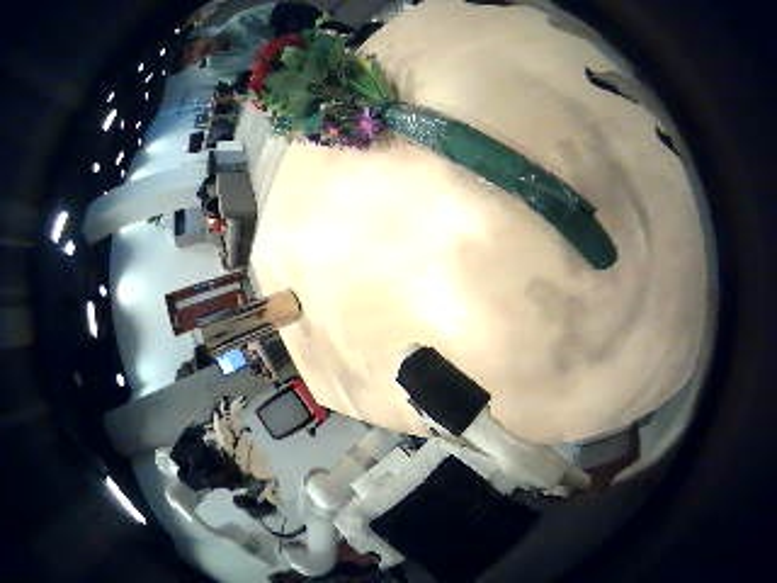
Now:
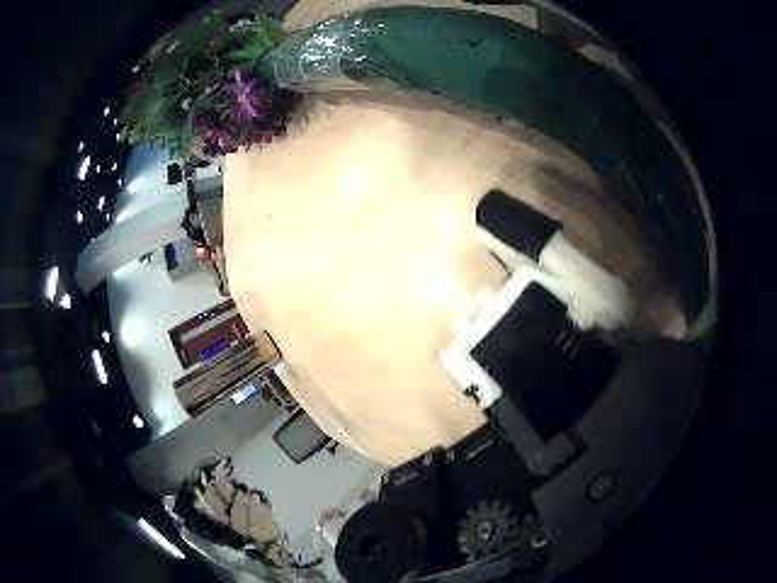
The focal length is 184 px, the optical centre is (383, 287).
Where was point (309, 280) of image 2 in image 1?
[365, 242]
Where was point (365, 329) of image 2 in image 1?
[400, 273]
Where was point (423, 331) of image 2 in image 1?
[437, 271]
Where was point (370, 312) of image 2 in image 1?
[406, 261]
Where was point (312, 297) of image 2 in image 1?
[362, 254]
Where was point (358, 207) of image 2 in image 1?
[413, 203]
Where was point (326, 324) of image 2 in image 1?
[368, 273]
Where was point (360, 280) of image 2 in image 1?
[405, 242]
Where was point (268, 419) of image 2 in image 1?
[252, 394]
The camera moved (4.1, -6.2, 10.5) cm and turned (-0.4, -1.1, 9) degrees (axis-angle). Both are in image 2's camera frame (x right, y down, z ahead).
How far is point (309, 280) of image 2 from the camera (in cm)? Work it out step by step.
Match in image 1: (365, 242)
Lens distortion: small
Without the rotation = (365, 242) rotated by (0.4, 1.1, -9) degrees = (362, 244)
Shift in x = 362 − 309 = 53 px
Pixels from centre = 362 − 383 = -21 px
Depth = (focal length × move right − pixels from centre × move ahead) / shift = (184 × 4.1 − (-21) × 10.5) / 53 = (754.4 − (-220.5)) / 53 = 974.9 / 53 = 18.4 cm
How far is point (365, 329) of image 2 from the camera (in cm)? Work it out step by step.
Match in image 1: (400, 273)
Lens distortion: small
Without the rotation = (400, 273) rotated by (0.4, 1.1, -9) degrees = (401, 269)
Shift in y = 269 − 329 = -60 px
Pixels from centre = 269 − 287 = -18 px
Depth = (focal length × move down − pixels from centre × move ahead) / shift = (184 × (-6.2) − (-18) × 10.5) / (-60) = (-1140.8 − (-189)) / (-60) = -951.8 / (-60) = 15.9 cm
